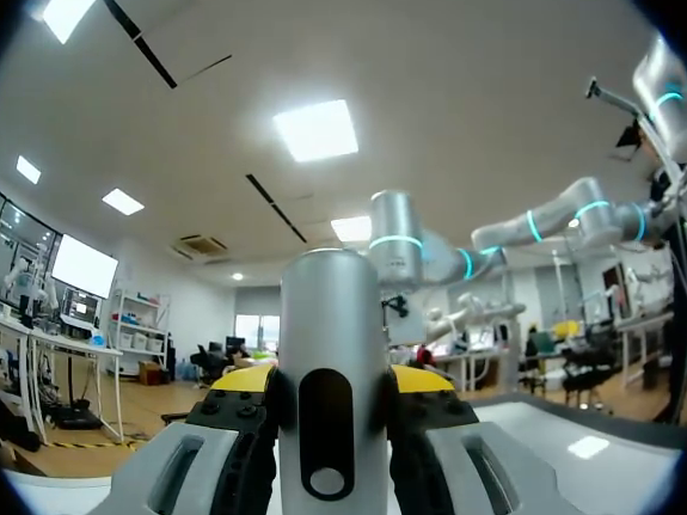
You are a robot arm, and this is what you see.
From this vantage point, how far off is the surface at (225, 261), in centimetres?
Approximately 461.2 cm.
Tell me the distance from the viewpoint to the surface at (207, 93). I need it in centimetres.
146.6 cm.
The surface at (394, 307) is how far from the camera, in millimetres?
Looks like 376 mm.
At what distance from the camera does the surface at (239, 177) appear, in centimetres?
249.4 cm or so.
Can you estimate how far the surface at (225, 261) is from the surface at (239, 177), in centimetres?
Around 261.1 cm, point to point.
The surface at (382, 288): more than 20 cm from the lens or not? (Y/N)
Y.
